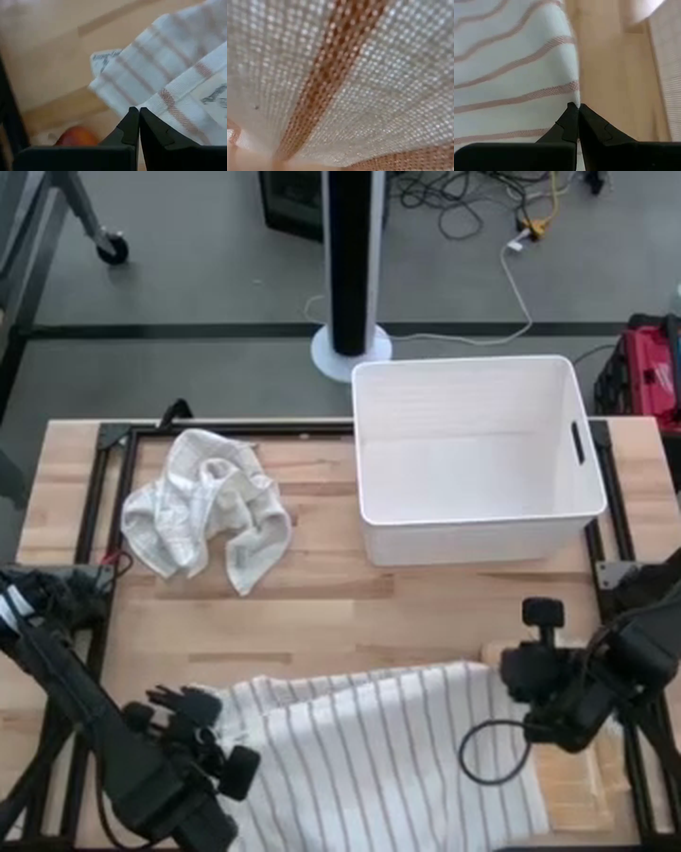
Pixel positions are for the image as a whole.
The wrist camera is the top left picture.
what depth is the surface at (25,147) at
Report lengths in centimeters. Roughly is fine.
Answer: 26 centimeters
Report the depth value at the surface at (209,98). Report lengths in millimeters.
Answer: 204 millimeters
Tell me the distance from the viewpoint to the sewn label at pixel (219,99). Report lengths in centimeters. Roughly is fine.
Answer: 20 centimeters
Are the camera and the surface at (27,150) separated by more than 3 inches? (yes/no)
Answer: No
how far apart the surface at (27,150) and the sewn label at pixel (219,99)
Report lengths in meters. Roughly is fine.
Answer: 0.23 meters
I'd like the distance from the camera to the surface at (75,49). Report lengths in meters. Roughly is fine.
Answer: 0.25 meters
